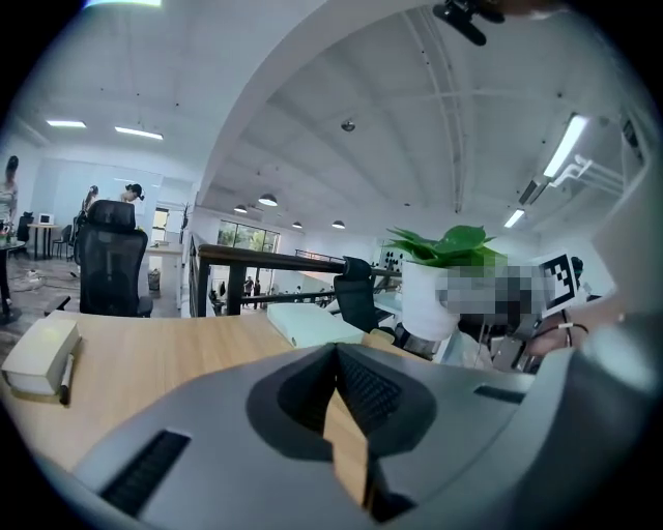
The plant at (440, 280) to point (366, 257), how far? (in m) 6.37
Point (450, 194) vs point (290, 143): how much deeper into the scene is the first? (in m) 0.61
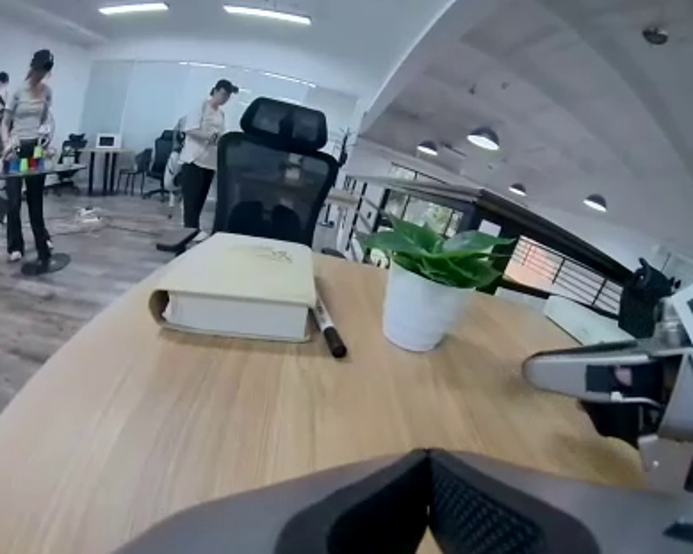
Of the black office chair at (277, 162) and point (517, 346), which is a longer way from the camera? black office chair at (277, 162)
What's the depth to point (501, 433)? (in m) 0.20
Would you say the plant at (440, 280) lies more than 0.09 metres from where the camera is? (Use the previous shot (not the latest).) yep
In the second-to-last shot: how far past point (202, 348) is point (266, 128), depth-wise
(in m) 2.34
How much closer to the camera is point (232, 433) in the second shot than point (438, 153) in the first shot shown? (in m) 2.27
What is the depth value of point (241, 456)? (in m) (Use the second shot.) 0.15
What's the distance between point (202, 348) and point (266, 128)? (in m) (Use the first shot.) 4.21
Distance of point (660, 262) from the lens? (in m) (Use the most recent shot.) 3.10
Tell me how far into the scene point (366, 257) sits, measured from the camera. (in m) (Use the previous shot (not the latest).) 6.38
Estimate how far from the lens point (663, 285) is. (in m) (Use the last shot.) 0.66
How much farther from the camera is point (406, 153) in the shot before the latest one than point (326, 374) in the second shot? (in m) 2.57
